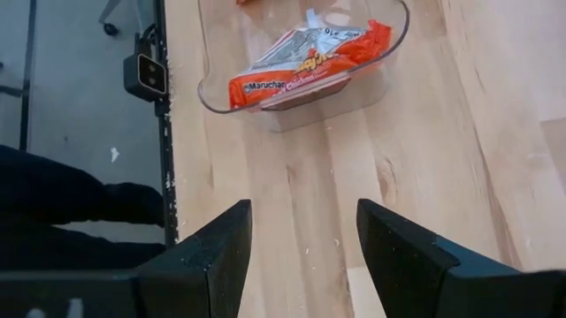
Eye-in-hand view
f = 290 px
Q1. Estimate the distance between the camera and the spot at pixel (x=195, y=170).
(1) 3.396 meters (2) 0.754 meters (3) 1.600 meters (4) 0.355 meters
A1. (4) 0.355 meters

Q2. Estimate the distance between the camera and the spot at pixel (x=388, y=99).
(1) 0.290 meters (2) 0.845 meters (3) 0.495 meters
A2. (1) 0.290 meters

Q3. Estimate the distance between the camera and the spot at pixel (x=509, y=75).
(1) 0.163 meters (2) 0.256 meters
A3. (2) 0.256 meters

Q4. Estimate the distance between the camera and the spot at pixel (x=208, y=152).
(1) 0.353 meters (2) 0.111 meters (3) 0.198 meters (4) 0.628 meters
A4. (1) 0.353 meters

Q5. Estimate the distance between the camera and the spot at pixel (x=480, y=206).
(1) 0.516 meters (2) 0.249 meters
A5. (2) 0.249 meters

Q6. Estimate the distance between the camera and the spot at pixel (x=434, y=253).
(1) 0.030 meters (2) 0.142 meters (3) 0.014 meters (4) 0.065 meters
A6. (4) 0.065 meters

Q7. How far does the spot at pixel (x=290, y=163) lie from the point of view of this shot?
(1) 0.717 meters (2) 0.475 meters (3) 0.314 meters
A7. (3) 0.314 meters

